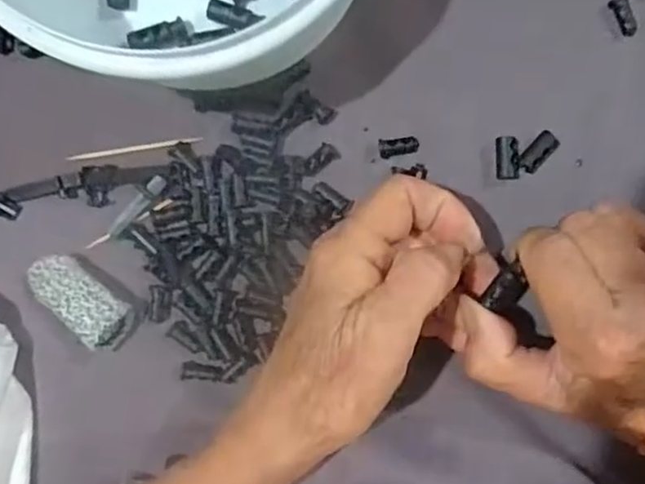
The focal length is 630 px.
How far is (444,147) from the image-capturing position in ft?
0.936

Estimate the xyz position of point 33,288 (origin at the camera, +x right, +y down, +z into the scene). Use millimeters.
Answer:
(-126, 22, 290)

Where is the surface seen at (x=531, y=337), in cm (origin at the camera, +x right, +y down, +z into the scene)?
(8.4, 3.8, 24.1)

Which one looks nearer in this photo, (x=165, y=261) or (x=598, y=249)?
(x=598, y=249)

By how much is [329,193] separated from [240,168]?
0.040 m

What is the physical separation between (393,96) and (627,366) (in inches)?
6.00

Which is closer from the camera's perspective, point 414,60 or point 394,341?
point 394,341

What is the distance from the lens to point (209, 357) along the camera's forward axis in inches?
11.37

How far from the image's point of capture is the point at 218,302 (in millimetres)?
289

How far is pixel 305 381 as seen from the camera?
0.716 feet

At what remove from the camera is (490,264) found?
0.263 m

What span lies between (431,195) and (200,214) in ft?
0.345

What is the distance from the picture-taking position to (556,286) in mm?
221

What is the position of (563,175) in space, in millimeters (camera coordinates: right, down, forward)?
(110, -30, 281)

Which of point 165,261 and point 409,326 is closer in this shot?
point 409,326

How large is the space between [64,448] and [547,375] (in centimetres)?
22.5

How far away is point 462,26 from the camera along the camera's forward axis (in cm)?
28.4

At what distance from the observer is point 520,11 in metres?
0.283

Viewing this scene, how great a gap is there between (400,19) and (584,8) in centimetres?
8.1

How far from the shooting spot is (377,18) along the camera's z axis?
286 mm

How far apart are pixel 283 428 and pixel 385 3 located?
187 millimetres
